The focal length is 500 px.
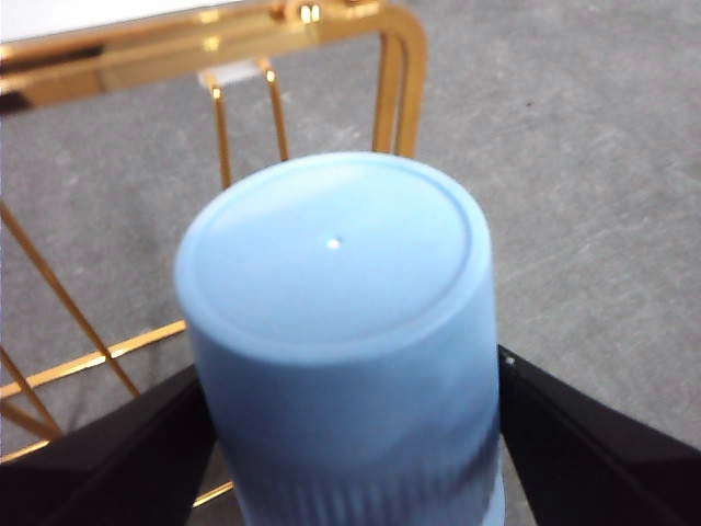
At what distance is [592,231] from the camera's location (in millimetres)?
332

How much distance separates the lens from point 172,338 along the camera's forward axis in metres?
0.268

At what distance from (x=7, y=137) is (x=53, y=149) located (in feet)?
0.146

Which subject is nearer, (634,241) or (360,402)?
(360,402)

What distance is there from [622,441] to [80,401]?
24.4 cm

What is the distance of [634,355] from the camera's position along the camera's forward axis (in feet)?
0.884

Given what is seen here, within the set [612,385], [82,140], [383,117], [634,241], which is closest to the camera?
[383,117]

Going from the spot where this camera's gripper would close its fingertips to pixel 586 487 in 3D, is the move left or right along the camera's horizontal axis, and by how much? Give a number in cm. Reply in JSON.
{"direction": "right", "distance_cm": 4.0}

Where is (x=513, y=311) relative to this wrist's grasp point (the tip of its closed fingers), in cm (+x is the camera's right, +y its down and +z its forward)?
(8.9, 0.1, 15.5)

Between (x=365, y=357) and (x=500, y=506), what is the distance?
68 millimetres

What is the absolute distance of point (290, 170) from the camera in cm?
10.4

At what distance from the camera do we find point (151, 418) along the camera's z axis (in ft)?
0.305

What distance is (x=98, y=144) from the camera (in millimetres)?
385

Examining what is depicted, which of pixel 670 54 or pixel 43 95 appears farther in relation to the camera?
pixel 670 54

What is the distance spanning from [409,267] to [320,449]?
0.034 meters

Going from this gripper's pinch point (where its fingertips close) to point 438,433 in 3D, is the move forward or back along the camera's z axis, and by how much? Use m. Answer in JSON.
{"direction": "back", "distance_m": 0.043}

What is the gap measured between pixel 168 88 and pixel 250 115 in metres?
0.089

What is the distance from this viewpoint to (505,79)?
0.459 metres

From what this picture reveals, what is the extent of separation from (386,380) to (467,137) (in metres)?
0.352

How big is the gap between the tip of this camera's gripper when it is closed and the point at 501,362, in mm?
37

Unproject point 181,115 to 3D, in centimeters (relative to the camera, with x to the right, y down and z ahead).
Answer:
(-14.7, -12.3, 41.4)

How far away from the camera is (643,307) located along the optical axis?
29.1cm

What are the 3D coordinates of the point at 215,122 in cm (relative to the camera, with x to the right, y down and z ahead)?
(-11.8, -11.6, 40.9)

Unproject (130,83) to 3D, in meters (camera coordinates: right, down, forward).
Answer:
(-0.048, -0.038, 0.105)

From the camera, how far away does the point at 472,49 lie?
0.499 m

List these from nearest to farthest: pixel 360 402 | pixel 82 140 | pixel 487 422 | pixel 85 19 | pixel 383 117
1. pixel 360 402
2. pixel 487 422
3. pixel 383 117
4. pixel 82 140
5. pixel 85 19

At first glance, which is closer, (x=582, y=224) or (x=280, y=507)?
(x=280, y=507)
